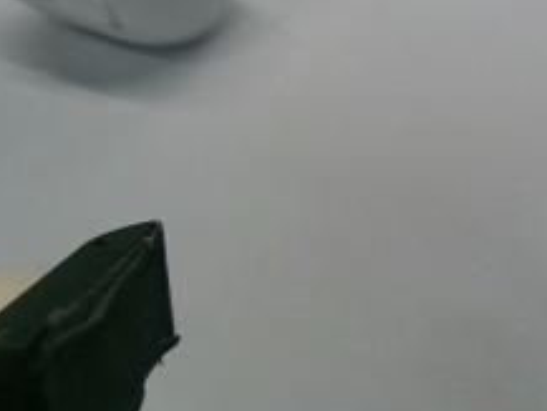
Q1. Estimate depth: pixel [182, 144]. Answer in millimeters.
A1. roughly 255 mm

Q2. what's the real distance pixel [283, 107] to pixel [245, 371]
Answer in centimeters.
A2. roughly 12.9 cm

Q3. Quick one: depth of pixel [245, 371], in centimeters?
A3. roughly 17.9 cm

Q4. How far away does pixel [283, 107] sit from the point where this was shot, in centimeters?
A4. roughly 26.0 cm

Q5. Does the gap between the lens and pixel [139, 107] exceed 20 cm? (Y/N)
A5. Y

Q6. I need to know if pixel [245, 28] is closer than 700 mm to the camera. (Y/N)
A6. Y

